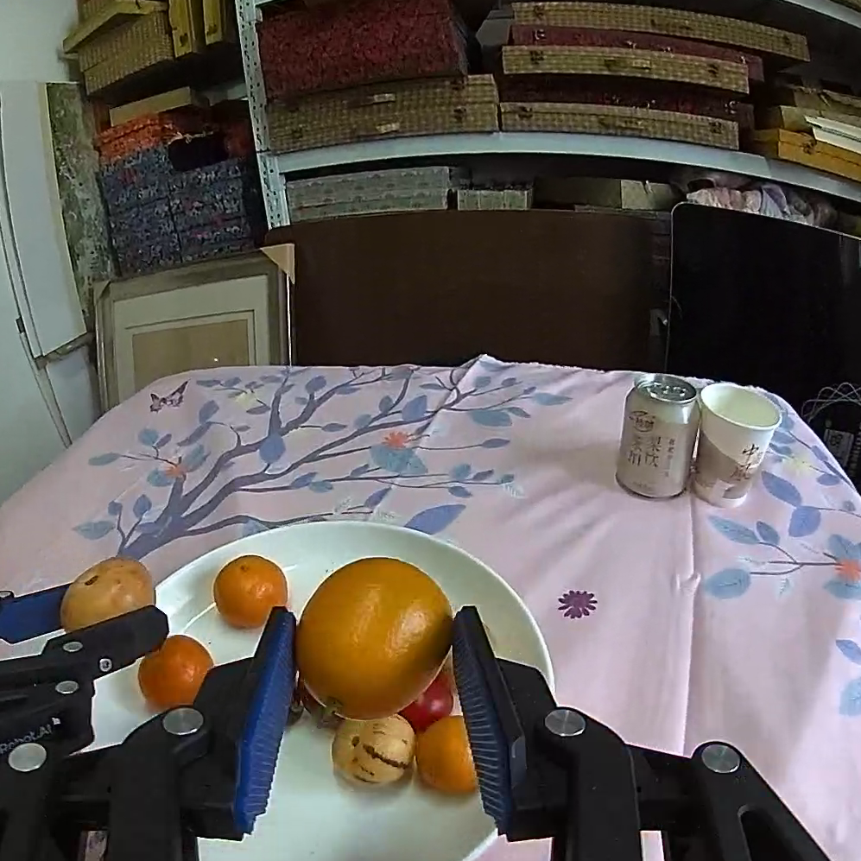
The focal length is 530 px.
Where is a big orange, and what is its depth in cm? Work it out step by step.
Location: (375, 625)
Edges: (326, 706), (418, 569)
Apparent span = sqrt((418 - 326)**2 + (706 - 569)**2) = 165 px
Actual span ~ 3.9 cm
Distance = focal length * actual span / apparent span = 530 * 3.9 / 165 = 12.5 cm
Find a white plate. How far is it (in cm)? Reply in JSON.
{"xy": [332, 848], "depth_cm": 20.8}
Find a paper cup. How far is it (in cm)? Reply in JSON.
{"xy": [740, 419], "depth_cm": 34.8}
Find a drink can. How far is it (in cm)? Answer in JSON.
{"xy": [663, 403], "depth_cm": 36.1}
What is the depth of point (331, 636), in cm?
11.7
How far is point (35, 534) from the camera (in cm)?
44.4
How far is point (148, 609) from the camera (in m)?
0.187
